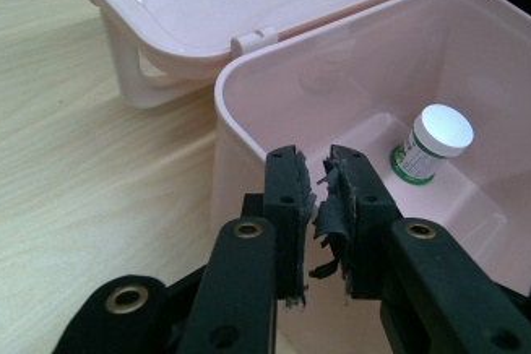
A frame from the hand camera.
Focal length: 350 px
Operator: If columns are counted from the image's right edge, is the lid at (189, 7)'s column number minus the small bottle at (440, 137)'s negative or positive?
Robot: Positive.
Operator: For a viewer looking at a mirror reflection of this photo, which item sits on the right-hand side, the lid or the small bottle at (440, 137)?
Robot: The lid.
